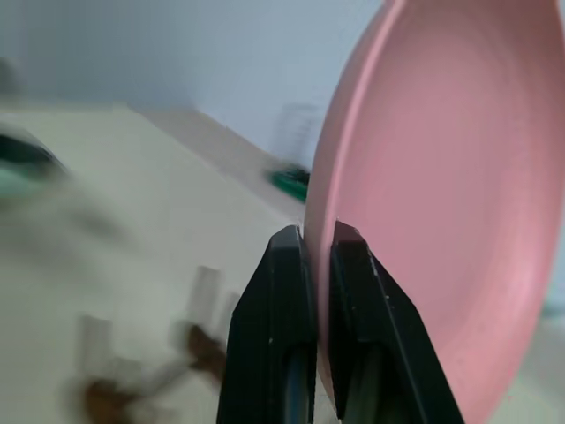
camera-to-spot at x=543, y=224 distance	19.2 centimeters
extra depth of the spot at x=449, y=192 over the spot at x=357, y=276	8.9 centimeters
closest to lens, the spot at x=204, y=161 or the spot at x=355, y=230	the spot at x=355, y=230
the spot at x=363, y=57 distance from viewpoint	7.7 centimeters
